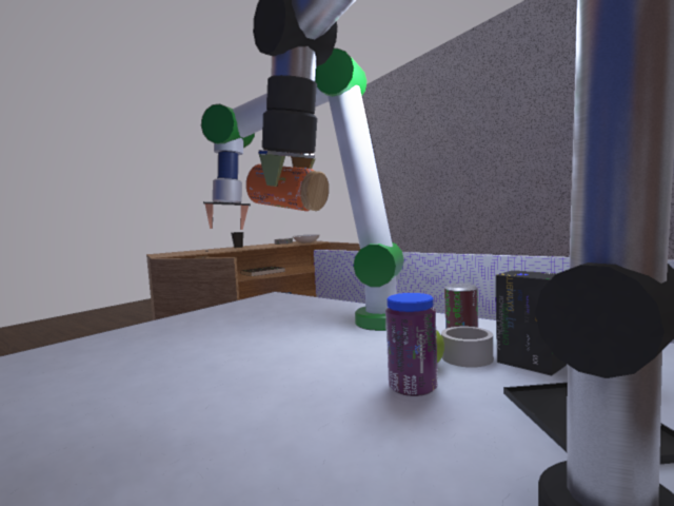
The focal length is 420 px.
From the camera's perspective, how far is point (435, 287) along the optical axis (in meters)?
1.397

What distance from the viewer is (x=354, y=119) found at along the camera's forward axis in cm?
99.8

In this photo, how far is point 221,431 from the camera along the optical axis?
57.3 centimetres

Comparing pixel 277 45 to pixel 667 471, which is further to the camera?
pixel 277 45

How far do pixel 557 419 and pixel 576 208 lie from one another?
0.347 meters

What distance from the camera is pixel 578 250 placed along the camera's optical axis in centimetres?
33.7

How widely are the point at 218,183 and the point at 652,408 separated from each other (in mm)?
1037

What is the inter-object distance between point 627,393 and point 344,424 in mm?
352

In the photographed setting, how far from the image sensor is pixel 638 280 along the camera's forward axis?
0.294m

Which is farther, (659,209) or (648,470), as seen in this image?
(648,470)

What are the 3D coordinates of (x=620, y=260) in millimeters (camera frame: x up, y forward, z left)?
(-6, 313, -210)

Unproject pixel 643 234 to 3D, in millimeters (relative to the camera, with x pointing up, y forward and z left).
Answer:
(13, 307, -222)

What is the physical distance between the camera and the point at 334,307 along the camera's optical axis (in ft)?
4.177

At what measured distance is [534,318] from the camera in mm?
707

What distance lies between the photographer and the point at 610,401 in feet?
1.070

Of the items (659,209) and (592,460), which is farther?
(592,460)

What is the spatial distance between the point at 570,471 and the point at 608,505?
0.035 meters
